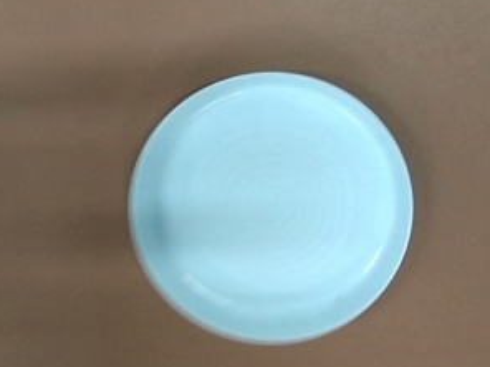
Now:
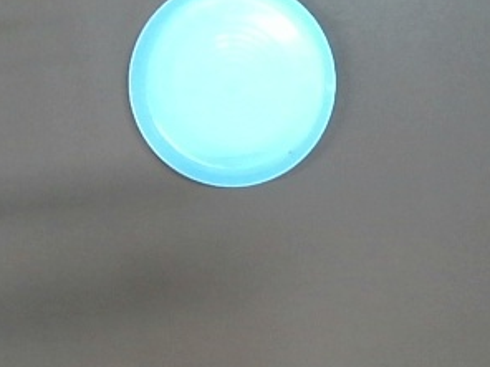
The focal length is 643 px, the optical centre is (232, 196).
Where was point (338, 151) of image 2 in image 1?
[400, 306]
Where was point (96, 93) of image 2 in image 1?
[90, 199]
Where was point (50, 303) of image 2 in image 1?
out of view
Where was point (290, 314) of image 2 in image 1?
out of view
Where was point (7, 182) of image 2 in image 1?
out of view
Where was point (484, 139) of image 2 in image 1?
out of view
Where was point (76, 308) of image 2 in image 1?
out of view
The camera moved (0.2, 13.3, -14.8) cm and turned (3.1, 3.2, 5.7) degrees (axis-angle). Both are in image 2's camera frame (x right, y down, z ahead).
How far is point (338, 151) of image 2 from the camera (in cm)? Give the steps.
In image 1: (400, 306)
Lens distortion: small
With the camera's turn undone = (400, 306) rotated by (-3.1, -3.2, -5.7) degrees = (375, 325)
Parallax in y = 325 - 151 = 174 px
Pixels from centre = 325 - 196 = 129 px
Depth = (focal length * move down - pixels from centre * move ahead) / parallax = (643 * 13.3 - 129 * (-14.8)) / 174 = (8551.9 - (-1909.2)) / 174 = 10461.1 / 174 = 60.1 cm
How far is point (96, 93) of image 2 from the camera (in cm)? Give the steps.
In image 1: (90, 199)
Lens distortion: small
With the camera's turn undone = (90, 199) rotated by (-3.1, -3.2, -5.7) degrees = (54, 250)
Parallax in y = 250 - 93 = 157 px
Pixels from centre = 250 - 196 = 54 px
Depth = (focal length * move down - pixels from centre * move ahead) / parallax = (643 * 13.3 - 54 * (-14.8)) / 157 = (8551.9 - (-799.2)) / 157 = 9351.1 / 157 = 59.6 cm
